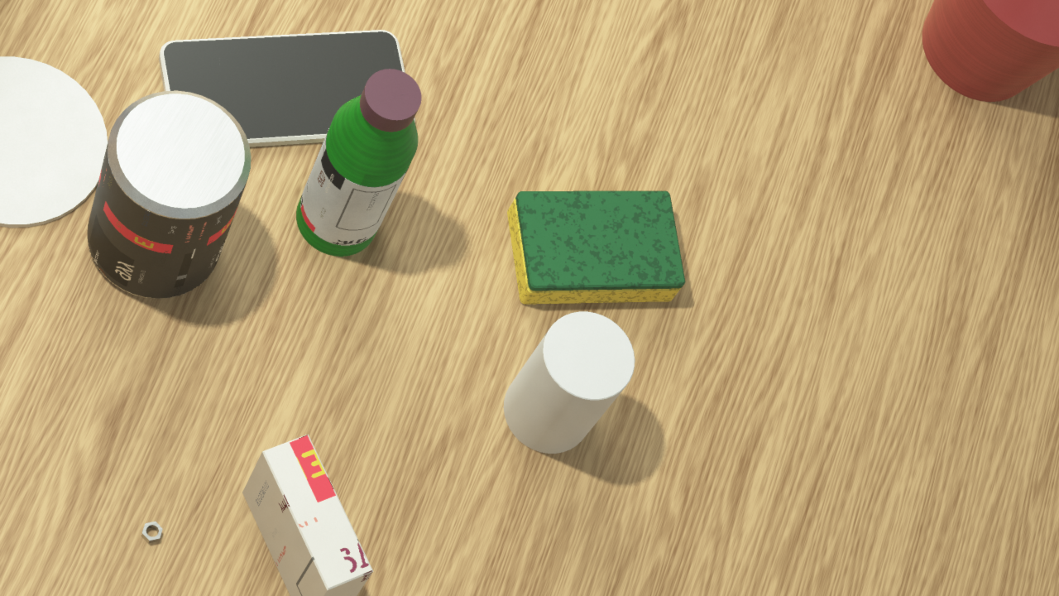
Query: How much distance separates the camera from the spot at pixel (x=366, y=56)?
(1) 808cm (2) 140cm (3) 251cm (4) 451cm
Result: (2) 140cm
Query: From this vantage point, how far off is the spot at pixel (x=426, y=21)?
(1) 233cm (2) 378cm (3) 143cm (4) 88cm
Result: (3) 143cm
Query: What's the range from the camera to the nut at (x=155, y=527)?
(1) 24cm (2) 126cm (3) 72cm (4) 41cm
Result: (2) 126cm
